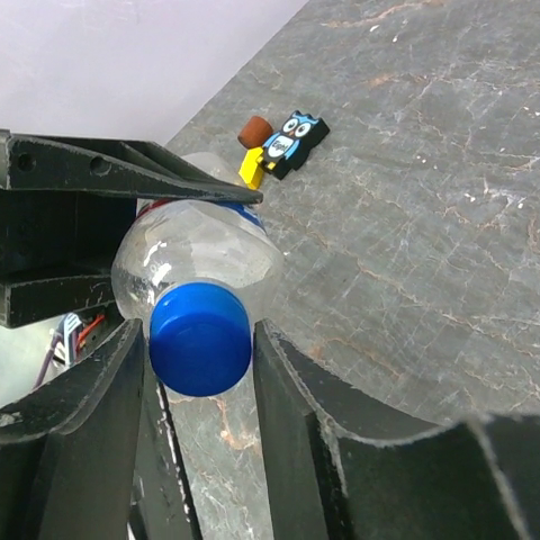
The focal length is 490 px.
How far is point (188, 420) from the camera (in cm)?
40.0
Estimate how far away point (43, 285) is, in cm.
21.7
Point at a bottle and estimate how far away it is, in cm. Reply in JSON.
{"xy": [200, 263], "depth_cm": 17.9}
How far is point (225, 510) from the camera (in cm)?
33.3
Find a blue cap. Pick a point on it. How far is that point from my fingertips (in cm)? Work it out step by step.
Where the fingertips would meet: at (198, 326), depth ≈ 15.0 cm
Blue cap: at (200, 331), depth ≈ 13.3 cm
Forward = object depth − fingertip depth = 13.3 − 15.0 = -1.7 cm
Right of the fingertips ≈ 0.1 cm
Down from the fingertips ≈ 0.0 cm
Distance = √(forward² + right² + down²) = √((-1.7)² + 0.1² + 0.0²) = 1.7 cm
